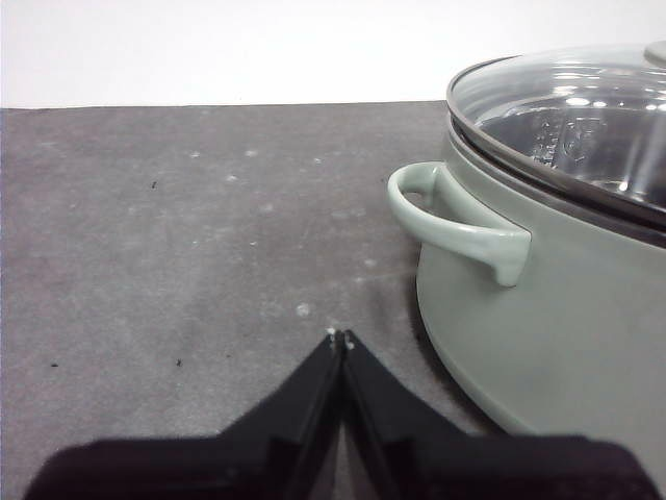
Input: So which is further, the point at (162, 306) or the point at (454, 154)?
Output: The point at (162, 306)
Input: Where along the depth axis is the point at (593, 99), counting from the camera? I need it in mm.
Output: 304 mm
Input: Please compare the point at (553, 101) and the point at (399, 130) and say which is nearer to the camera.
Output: The point at (553, 101)
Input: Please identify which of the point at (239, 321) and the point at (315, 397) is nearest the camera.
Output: The point at (315, 397)
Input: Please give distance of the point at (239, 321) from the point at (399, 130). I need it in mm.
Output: 406 mm
